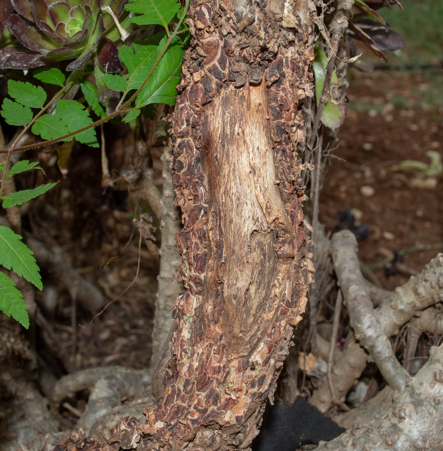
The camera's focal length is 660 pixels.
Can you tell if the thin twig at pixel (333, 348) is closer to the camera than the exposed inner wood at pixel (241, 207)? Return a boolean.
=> False
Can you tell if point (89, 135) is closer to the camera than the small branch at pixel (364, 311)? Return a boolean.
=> True
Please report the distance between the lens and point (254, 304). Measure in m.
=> That's 0.456 m.
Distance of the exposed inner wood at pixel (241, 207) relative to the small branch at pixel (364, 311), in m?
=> Looks like 0.188 m.
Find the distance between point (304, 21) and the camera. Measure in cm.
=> Roughly 44.1 cm.
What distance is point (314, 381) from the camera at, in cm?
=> Maybe 63.1 cm.
